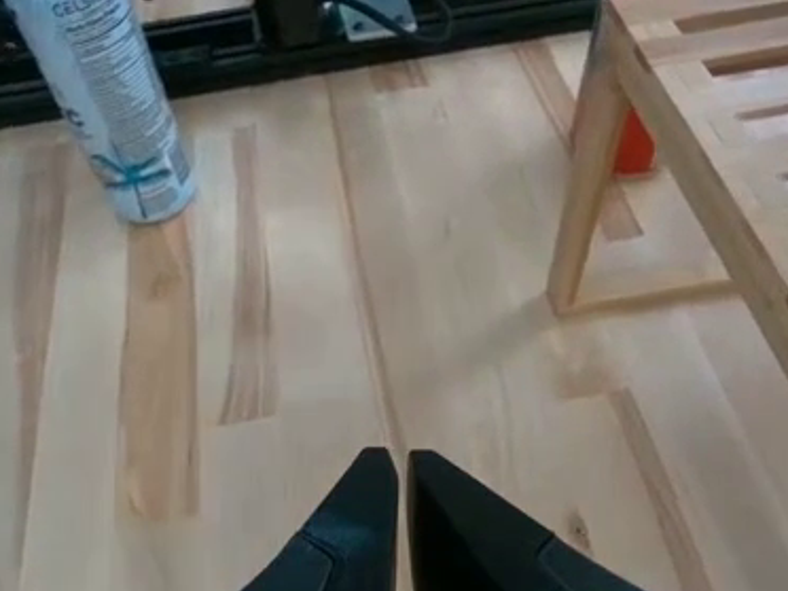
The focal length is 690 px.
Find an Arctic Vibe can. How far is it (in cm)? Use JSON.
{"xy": [81, 30], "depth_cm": 32.6}
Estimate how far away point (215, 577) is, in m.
0.314
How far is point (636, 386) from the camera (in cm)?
34.6
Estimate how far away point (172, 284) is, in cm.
41.0
